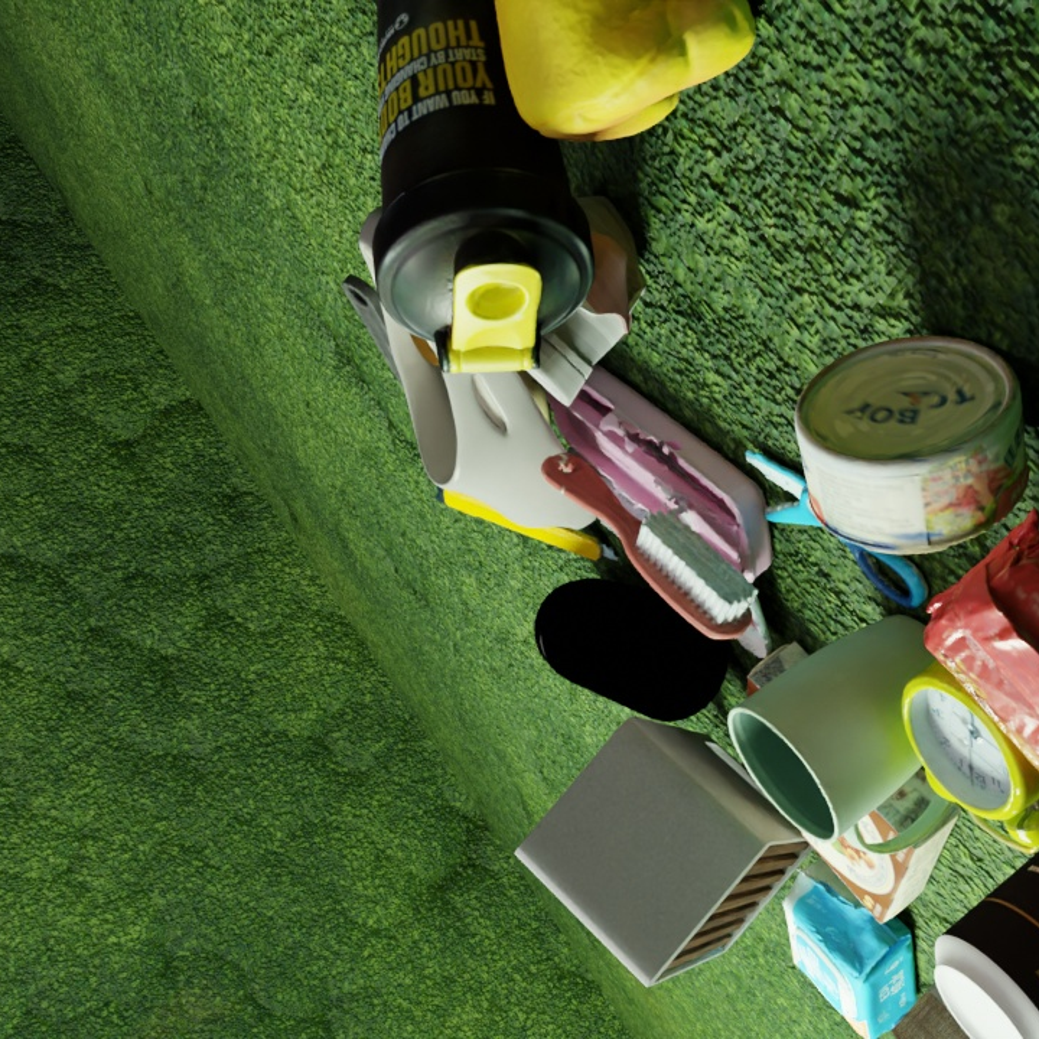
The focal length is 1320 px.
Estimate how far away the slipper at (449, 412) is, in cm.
83.2
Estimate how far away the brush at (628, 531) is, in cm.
78.0
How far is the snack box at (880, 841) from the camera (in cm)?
83.9
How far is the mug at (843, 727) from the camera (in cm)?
67.8
